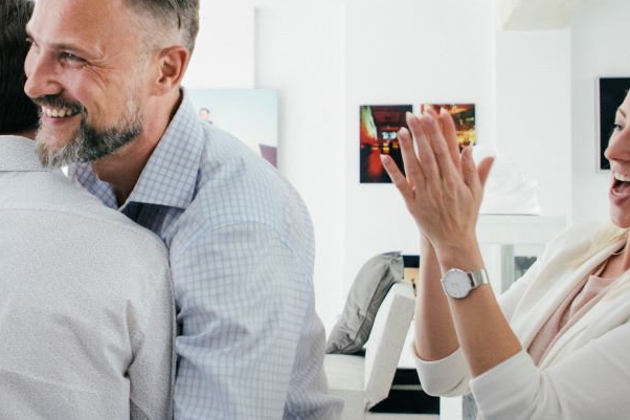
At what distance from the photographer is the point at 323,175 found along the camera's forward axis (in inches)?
375

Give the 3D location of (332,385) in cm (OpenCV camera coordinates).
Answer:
(8, 95, 528)

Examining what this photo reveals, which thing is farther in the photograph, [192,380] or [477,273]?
[477,273]

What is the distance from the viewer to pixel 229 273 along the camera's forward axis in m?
1.12

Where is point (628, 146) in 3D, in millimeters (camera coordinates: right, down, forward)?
(489, -103, 1613)

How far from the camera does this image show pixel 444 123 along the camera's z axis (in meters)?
1.42

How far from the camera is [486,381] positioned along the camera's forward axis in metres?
1.42

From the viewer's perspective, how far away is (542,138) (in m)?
9.14

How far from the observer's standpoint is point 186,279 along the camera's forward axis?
1.13 meters

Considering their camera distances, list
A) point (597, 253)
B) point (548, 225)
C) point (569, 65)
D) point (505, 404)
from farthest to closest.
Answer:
point (569, 65) → point (548, 225) → point (597, 253) → point (505, 404)

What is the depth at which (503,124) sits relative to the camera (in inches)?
361

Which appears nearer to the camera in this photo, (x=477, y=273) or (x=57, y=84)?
(x=57, y=84)

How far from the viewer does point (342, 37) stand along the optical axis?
31.4 feet

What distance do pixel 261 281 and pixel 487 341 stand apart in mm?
452

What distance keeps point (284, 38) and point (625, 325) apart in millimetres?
8429

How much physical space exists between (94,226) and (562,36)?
8675 millimetres

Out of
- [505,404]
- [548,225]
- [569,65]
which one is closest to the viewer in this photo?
[505,404]

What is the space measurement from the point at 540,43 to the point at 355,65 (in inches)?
66.8

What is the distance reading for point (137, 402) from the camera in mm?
1146

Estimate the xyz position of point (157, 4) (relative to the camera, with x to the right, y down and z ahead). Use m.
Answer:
(-0.21, -0.27, 1.24)

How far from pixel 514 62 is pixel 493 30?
15.1 inches

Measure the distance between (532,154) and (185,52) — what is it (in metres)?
8.07
